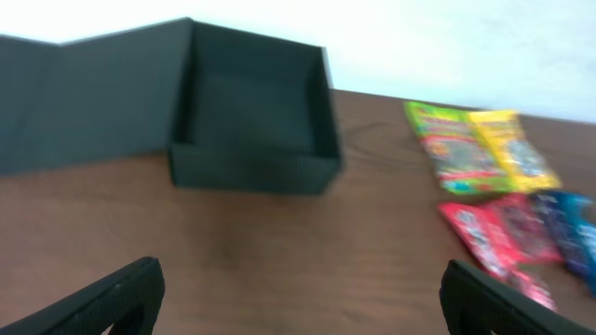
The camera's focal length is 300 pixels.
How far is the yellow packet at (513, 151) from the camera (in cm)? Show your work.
Real size ≈ 16.7 cm
Opposite edges: (488, 111), (537, 188)
Size in pixels = √((537 - 488)² + (188 - 111)²) = 91 px
Distance from the camera = focal length × real size / size in pixels = 300 × 16.7 / 91 = 55.1 cm
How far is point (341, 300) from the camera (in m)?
0.335
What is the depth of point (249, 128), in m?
0.415
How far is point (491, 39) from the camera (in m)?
0.500
